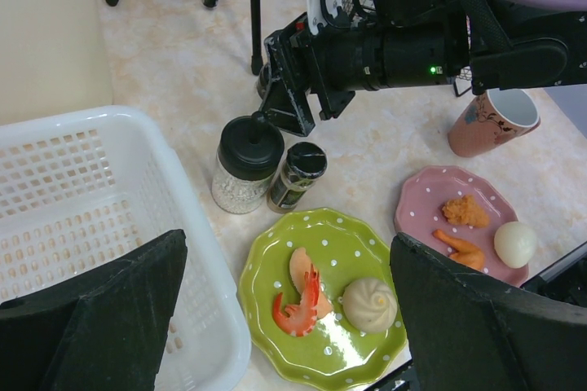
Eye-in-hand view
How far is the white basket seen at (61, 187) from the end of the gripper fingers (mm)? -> 296
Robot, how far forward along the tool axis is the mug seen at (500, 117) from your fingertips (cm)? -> 29.1
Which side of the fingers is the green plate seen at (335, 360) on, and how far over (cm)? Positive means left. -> -5.3
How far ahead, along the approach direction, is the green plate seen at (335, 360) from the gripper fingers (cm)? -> 2.3
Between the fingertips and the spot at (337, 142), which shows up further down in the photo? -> the fingertips
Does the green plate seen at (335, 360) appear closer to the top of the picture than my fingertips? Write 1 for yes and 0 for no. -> 0
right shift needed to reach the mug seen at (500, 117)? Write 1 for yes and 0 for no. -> 1
